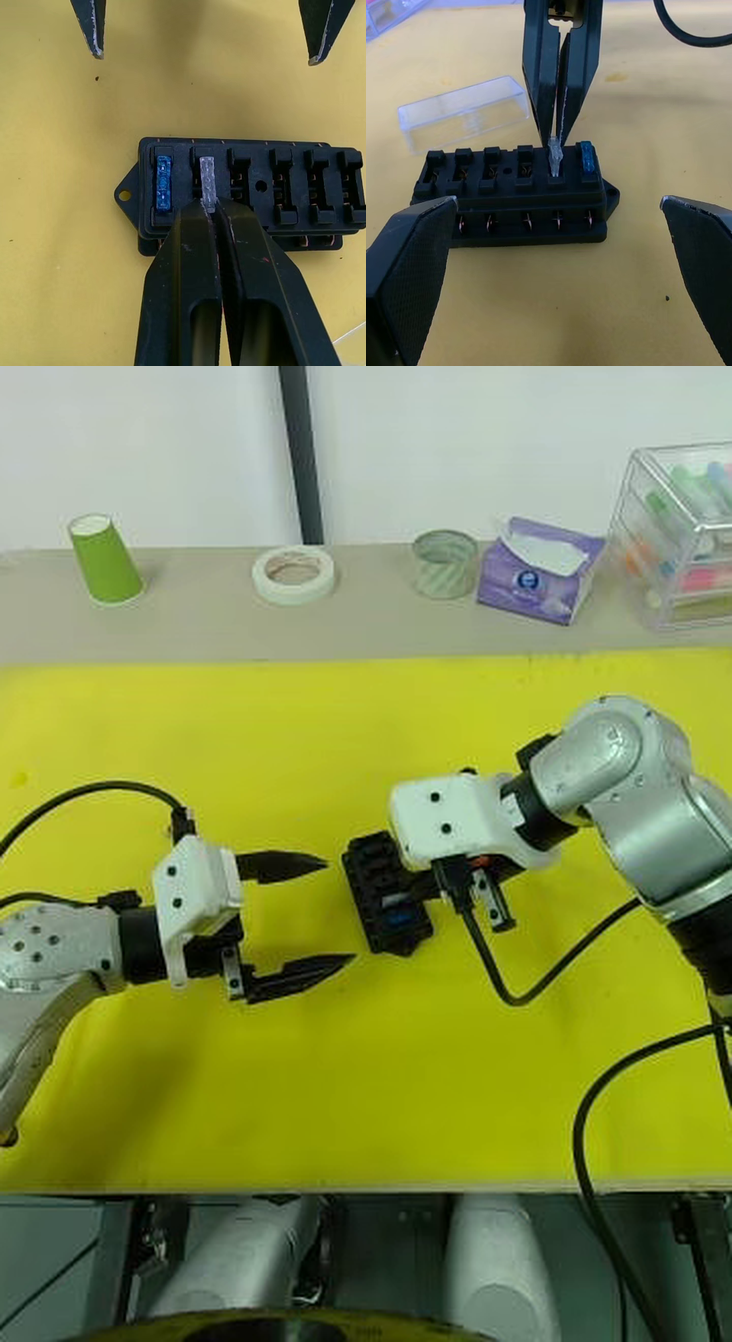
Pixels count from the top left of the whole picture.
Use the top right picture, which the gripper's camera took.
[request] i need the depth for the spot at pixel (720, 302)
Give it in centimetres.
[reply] 7.5 centimetres
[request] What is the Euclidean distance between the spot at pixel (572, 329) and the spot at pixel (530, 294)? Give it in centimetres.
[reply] 2.2 centimetres
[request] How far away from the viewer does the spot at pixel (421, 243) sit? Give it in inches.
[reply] 2.8 inches
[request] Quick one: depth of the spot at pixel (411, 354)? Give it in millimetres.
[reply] 66 millimetres
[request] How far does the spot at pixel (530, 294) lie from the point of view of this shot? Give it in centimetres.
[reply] 12.8 centimetres
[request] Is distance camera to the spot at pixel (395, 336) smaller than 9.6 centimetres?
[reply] yes
